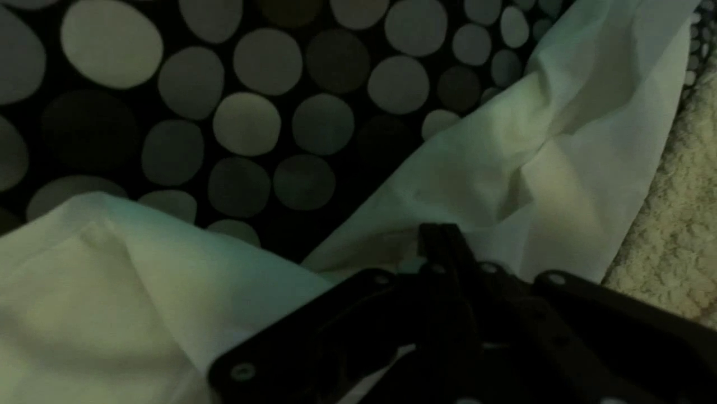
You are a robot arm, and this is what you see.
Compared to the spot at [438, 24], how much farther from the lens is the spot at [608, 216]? 5.6cm
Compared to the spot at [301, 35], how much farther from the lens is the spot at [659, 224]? 10.8cm
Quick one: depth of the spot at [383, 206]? 17.5cm
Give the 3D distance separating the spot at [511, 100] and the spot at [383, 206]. 7.9cm
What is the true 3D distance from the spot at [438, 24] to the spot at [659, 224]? 21.6cm
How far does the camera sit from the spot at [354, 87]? 19.2cm
